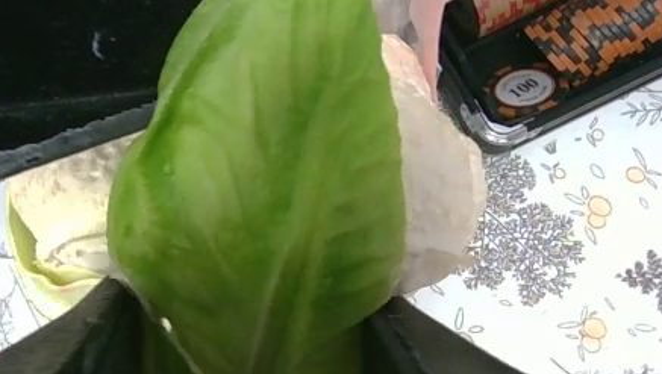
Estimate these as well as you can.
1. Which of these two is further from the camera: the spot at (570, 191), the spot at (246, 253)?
The spot at (570, 191).
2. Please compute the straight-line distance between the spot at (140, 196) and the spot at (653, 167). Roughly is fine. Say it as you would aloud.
Thirty-two centimetres.
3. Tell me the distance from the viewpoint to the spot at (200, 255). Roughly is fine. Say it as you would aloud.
Nine centimetres.
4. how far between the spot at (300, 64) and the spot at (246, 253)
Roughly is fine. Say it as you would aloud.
Three centimetres.
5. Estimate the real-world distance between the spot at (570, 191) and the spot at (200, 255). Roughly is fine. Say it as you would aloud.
Twenty-nine centimetres.
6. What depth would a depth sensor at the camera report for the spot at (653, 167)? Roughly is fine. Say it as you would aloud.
Thirty-five centimetres.
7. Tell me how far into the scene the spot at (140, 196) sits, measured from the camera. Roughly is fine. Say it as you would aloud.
Nine centimetres.
